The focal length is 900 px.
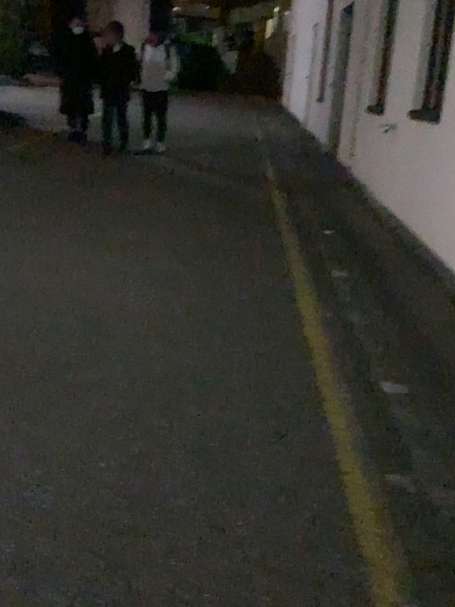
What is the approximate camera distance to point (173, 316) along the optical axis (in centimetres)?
482

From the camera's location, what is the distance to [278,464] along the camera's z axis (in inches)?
127

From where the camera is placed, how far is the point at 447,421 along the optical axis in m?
3.66

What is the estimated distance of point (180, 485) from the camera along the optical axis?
3001 millimetres

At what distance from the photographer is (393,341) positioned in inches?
183

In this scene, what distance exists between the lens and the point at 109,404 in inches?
142

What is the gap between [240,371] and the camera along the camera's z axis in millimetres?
4126

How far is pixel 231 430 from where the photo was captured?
3.48 m

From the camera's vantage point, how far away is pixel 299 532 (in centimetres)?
277
